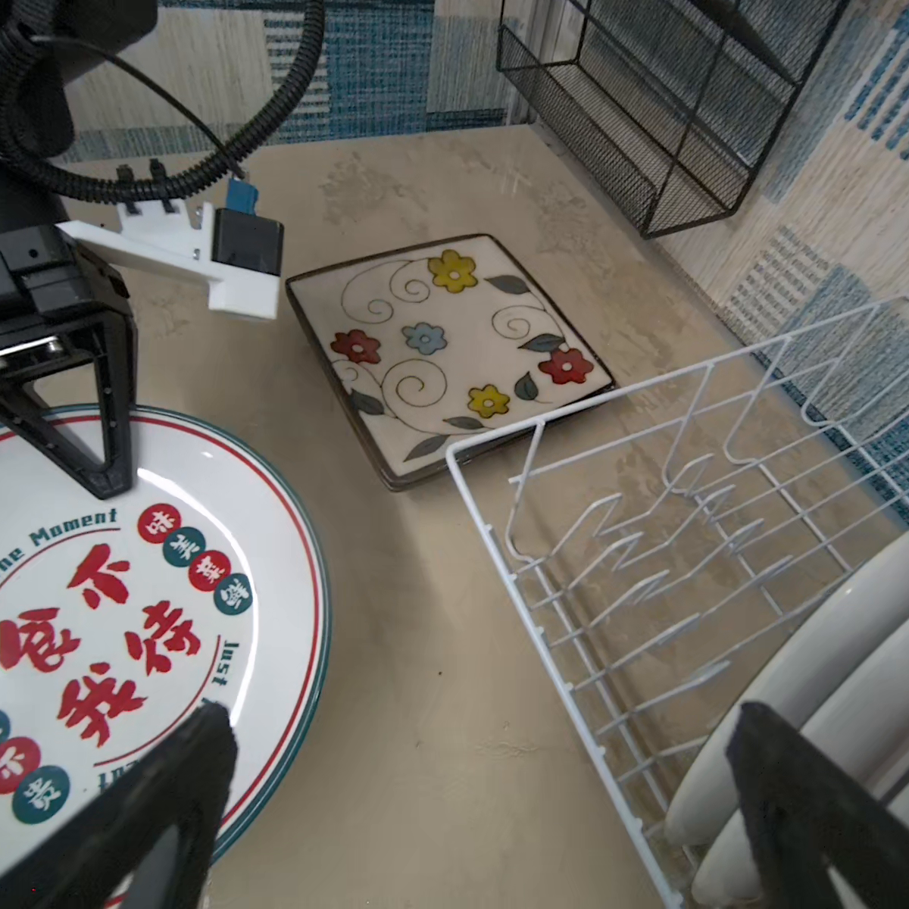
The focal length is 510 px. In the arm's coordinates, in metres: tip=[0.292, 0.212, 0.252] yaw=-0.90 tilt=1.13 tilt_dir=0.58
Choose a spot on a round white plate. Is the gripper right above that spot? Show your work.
Round white plate: pixel (4, 626)
Where the gripper would land: (402, 830)
Gap right in the picture ≈ -0.182 m
Gap up in the picture ≈ 0.057 m
Picture right, in the arm's axes = (cos(yaw), sin(yaw)) = (cos(-0.90), sin(-0.90)) = (0.622, -0.783)
Picture up, in the arm's axes = (-sin(yaw), cos(yaw)) = (0.783, 0.622)
Move = gap right × picture right + gap up × picture up = -0.182 × (0.622, -0.783) + 0.057 × (0.783, 0.622) = (-0.069, 0.178) m
New position = tip + move = (0.292, 0.212) + (-0.069, 0.178) = (0.223, 0.390) m
Distance to move = √((-0.069)² + 0.178²) = 0.191 m
Lined up (within 0.02 m)? 0.191 ≥ 0.02, so no
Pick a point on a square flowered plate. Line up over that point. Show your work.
Square flowered plate: pixel (448, 348)
Where the gripper would land: (402, 830)
Gap right in the picture ≈ 0.003 m
Gap up in the picture ≈ 0.314 m
Picture right, in the arm's axes = (cos(yaw), sin(yaw)) = (cos(-0.90), sin(-0.90)) = (0.622, -0.783)
Picture up, in the arm's axes = (-sin(yaw), cos(yaw)) = (0.783, 0.622)
Move = gap right × picture right + gap up × picture up = 0.003 × (0.622, -0.783) + 0.314 × (0.783, 0.622) = (0.248, 0.193) m
New position = tip + move = (0.292, 0.212) + (0.248, 0.193) = (0.540, 0.405) m
Distance to move = √(0.248² + 0.193²) = 0.314 m
Lined up to begin with (within 0.02 m)? 0.314 ≥ 0.02, so no
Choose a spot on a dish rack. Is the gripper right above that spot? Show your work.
Dish rack: pixel (696, 506)
Where the gripper would land: (402, 830)
Gap right in the picture ≈ 0.226 m
Gap up in the picture ≈ 0.215 m
Picture right, in the arm's axes = (cos(yaw), sin(yaw)) = (cos(-0.90), sin(-0.90)) = (0.622, -0.783)
Picture up, in the arm's axes = (-sin(yaw), cos(yaw)) = (0.783, 0.622)
Move = gap right × picture right + gap up × picture up = 0.226 × (0.622, -0.783) + 0.215 × (0.783, 0.622) = (0.309, -0.043) m
New position = tip + move = (0.292, 0.212) + (0.309, -0.043) = (0.601, 0.169) m
Distance to move = √(0.309² + (-0.043)²) = 0.312 m
Lined up (within 0.02 m)? 0.312 ≥ 0.02, so no
